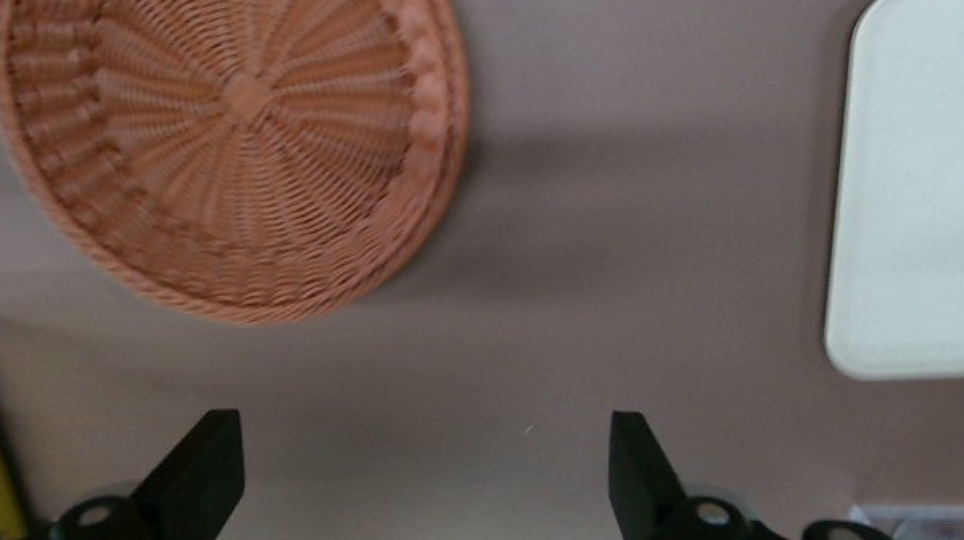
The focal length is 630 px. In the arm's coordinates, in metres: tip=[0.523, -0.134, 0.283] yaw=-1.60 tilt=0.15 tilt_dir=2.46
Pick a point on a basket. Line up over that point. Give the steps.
Basket: pixel (227, 60)
Going straight down, the gripper lands at: (493, 183)
Error right in the picture ≈ -0.174 m
Error up in the picture ≈ 0.086 m
Picture right, in the arm's axes = (cos(yaw), sin(yaw)) = (cos(-1.60), sin(-1.60)) = (-0.029, -1.000)
Picture up, in the arm's axes = (-sin(yaw), cos(yaw)) = (1.000, -0.029)
Move = error right · picture right + error up · picture up = -0.174 · (-0.029, -1.000) + 0.086 · (1.000, -0.029) = (0.091, 0.172) m
Target = tip + move = (0.523, -0.134) + (0.091, 0.172) = (0.614, 0.038) m
Distance to move = √(0.091² + 0.172²) = 0.195 m
Lined up before the move (within 0.02 m)? 0.195 ≥ 0.02, so no
